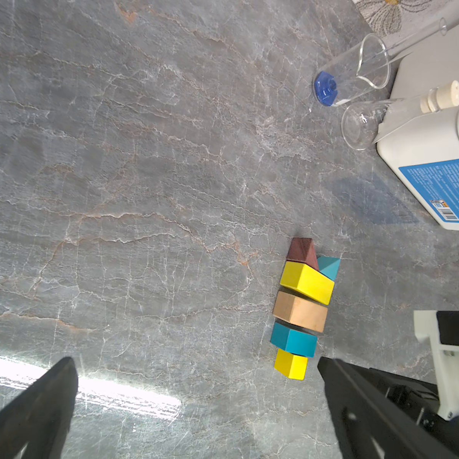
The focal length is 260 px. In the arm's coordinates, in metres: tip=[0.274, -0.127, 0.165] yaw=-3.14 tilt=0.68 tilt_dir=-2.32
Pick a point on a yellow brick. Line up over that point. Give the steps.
Yellow brick: pixel (302, 278)
Going straight down, the gripper lands at: (114, 289)
Gap right in the image ≈ 0.203 m
Gap up in the image ≈ -0.003 m
Image right, in the arm's axes = (cos(yaw), sin(yaw)) = (cos(-3.14), sin(-3.14)) = (-1.000, -0.002)
Image up, in the arm's axes = (-sin(yaw), cos(yaw)) = (0.002, -1.000)
Move = gap right × image right + gap up × image up = 0.203 × (-1.000, -0.002) + (-0.003) × (0.002, -1.000) = (-0.203, 0.003) m
New position = tip + move = (0.274, -0.127) + (-0.203, 0.003) = (0.071, -0.124) m
Distance to move = √((-0.203)² + 0.003²) = 0.203 m
Lined up before the move (within 0.02 m)? 0.203 ≥ 0.02, so no
